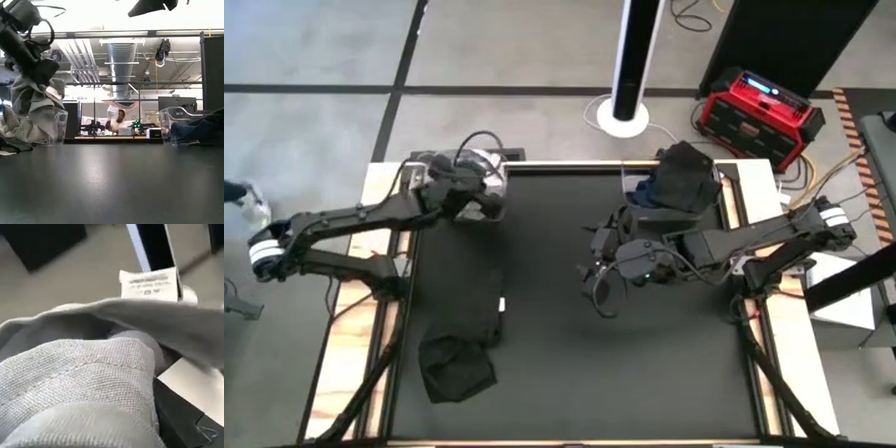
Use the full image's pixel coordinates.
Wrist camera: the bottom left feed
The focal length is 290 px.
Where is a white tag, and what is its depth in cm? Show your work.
Pixel: (149, 283)
Opposite edges: (120, 284), (178, 284)
Size in the image = 178 - 120 = 58 px
Physical size ≈ 2.8 cm
Depth = focal length * physical size / size in the image = 290 * 2.8 / 58 = 14.0 cm
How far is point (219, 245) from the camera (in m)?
1.706
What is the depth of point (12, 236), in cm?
222.3
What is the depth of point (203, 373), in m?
0.124
